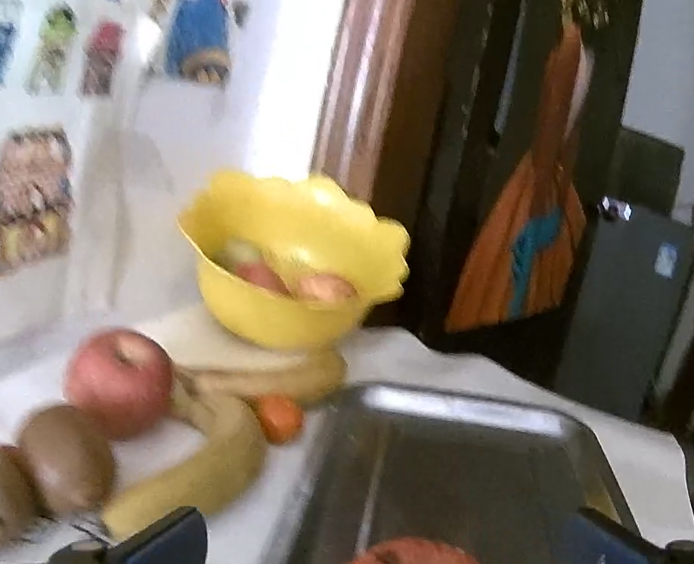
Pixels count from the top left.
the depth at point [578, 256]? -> 1413 millimetres
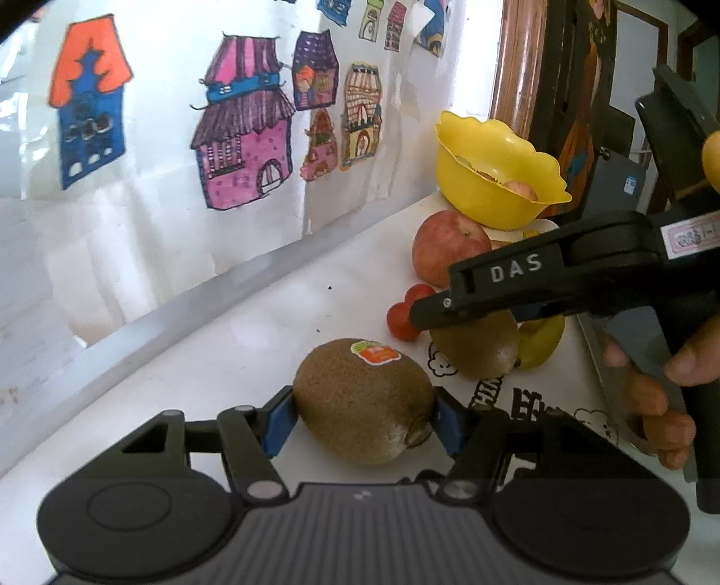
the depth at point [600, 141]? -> 1025 millimetres
